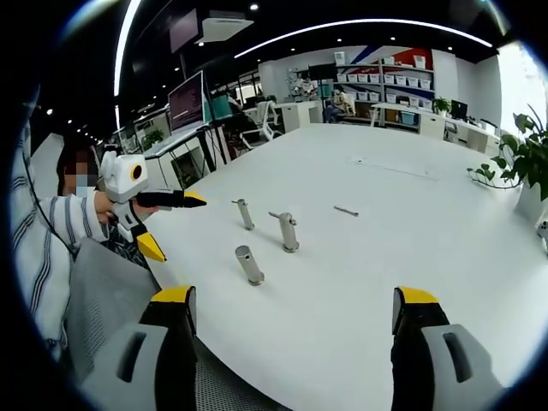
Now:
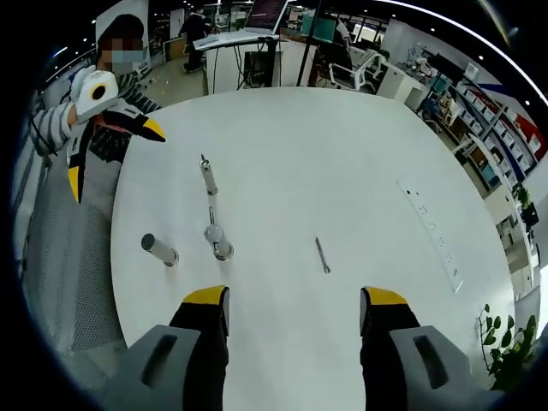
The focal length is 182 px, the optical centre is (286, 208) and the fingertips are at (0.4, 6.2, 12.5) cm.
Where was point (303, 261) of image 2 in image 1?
[338, 221]
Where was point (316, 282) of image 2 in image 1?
[357, 225]
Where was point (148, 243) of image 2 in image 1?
[244, 252]
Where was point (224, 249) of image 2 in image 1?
[292, 241]
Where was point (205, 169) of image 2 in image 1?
[242, 204]
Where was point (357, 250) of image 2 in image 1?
[361, 198]
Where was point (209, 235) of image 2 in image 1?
[284, 219]
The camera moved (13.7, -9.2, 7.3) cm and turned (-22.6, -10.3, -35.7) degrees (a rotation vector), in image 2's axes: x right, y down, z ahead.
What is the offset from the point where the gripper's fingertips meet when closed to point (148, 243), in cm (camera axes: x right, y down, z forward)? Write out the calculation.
Same point in image 1: (244, 252)
Lens distortion: too large to triangulate
Estimated depth ≈ 15.5 cm
Right of the camera ≈ -15.3 cm
Down from the camera ≈ 3.8 cm
From the fingertips = (right, down, depth) − fingertips = (-15.3, 3.8, 15.5) − (0.4, 6.2, 12.5) = (-15.7, -2.4, 3.0) cm
Between the fingers? no
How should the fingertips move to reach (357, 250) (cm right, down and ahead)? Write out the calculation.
Same point in image 1: (361, 198)
Lens distortion: small
Corrected for the turn = (361, 198) rotated by (22.6, 10.3, 35.7) degrees = (420, 187)
Disparity in x = 420 − 357 = 63 px
Pixels from centre = 420 − 286 = 134 px
Depth = (focal length × move right − pixels from centre × move ahead) ÷ disparity = (182 × 13.7 − 134 × 7.3) ÷ 63 = (2493.4 − 978.2) ÷ 63 = 1515.2 ÷ 63 = 24.1 cm
Right of the camera ≈ 10.1 cm
Down from the camera ≈ 5.9 cm
From the fingertips = (right, down, depth) − fingertips = (10.1, 5.9, 24.1) − (0.4, 6.2, 12.5) = (9.7, -0.3, 11.6) cm
Between the fingers? no
